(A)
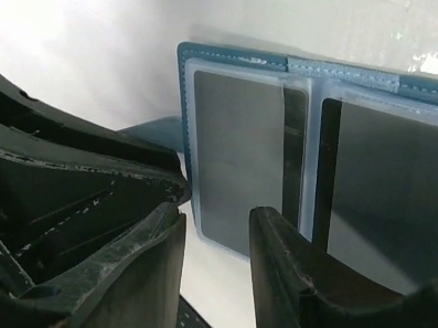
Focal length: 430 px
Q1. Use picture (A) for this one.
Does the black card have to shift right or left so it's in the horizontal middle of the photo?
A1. left

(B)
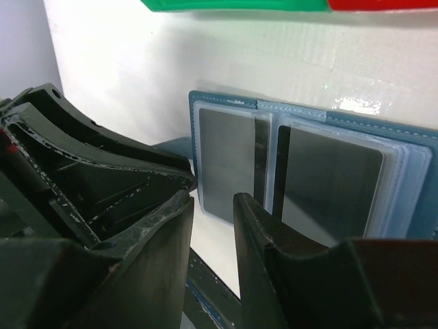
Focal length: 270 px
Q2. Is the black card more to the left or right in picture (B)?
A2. right

